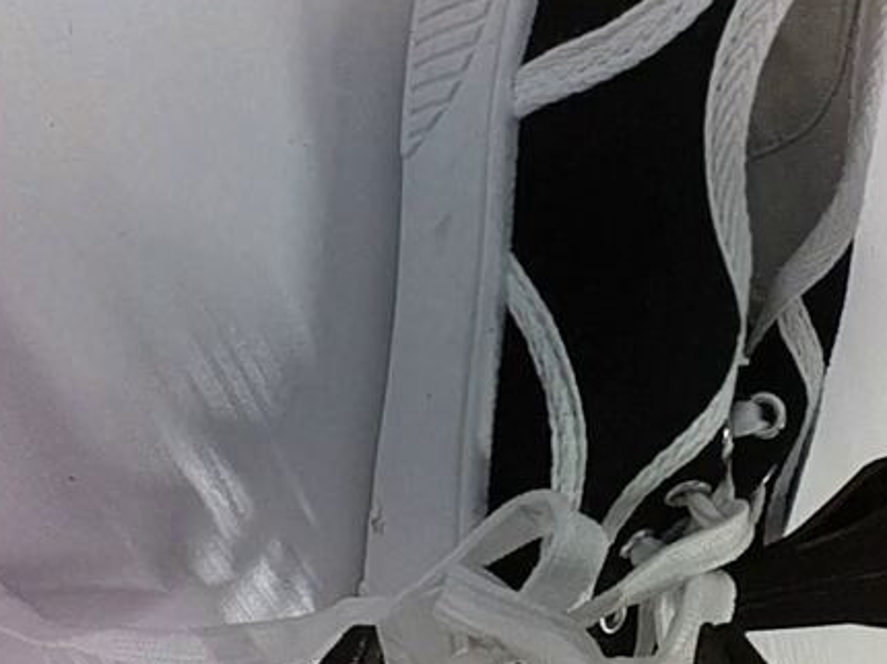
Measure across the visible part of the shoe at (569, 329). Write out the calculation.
True size ≈ 8.2 cm
Edges: (397, 312), (828, 355)
Apparent size = √((828 - 397)² + (355 - 312)²) = 433 px
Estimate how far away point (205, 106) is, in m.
0.115
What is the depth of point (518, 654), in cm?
9.3
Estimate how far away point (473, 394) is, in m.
0.110
